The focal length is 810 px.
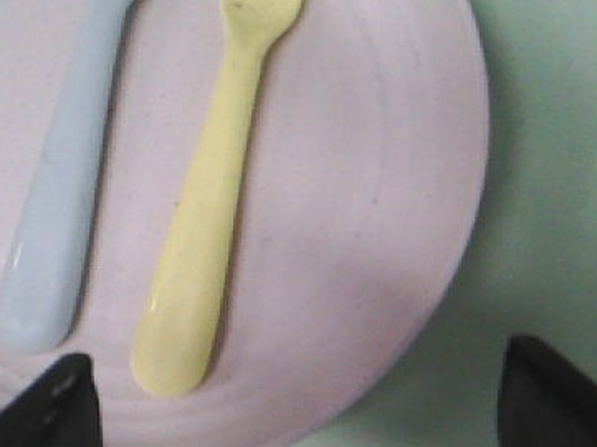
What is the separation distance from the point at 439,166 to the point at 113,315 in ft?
0.346

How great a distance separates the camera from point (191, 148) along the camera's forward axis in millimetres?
249

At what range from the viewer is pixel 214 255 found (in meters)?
0.242

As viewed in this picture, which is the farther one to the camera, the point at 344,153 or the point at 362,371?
the point at 344,153

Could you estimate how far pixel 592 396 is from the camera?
9.6 centimetres

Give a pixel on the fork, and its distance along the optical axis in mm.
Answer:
(227, 161), 245 mm

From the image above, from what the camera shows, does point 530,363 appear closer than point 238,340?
Yes

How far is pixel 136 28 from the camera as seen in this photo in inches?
9.94

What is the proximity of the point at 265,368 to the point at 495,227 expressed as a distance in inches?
3.22

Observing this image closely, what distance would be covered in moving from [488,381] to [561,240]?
4.8 centimetres

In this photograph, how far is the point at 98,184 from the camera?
245 millimetres

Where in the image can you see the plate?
(351, 187)

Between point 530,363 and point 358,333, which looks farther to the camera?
point 358,333

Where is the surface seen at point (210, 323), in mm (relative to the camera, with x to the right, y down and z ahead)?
(-26, 29, 239)

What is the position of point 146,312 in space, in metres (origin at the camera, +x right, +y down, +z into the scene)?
(-0.044, 0.026, 0.240)

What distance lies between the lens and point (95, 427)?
108 mm

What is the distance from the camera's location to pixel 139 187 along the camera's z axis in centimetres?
24.6

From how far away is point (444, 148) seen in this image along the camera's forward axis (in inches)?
9.51

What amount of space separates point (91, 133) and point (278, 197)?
5.9 centimetres
